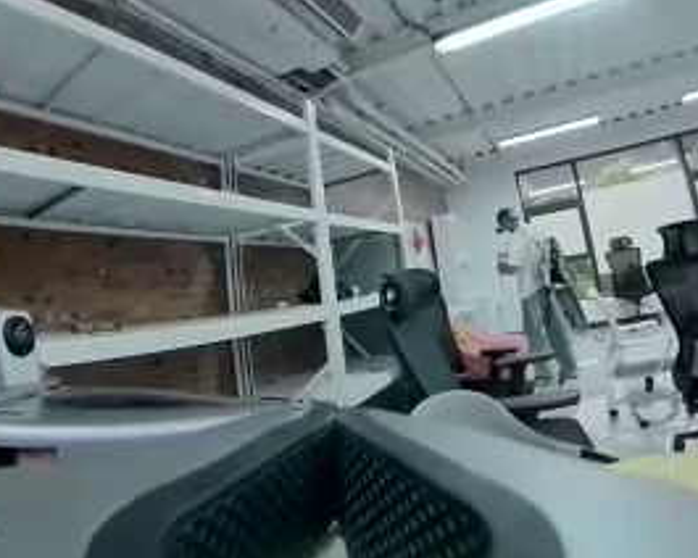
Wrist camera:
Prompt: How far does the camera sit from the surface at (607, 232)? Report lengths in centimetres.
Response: approx. 443.8 centimetres

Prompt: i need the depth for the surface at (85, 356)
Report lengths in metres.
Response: approx. 0.788 metres

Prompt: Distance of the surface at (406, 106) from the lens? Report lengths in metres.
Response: approx. 3.549 metres

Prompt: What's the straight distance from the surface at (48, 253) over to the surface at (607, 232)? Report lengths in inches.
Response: approx. 211.3 inches

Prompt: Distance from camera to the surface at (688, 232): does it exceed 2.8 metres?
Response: no

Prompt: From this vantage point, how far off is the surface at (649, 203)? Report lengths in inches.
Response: approx. 162.7 inches

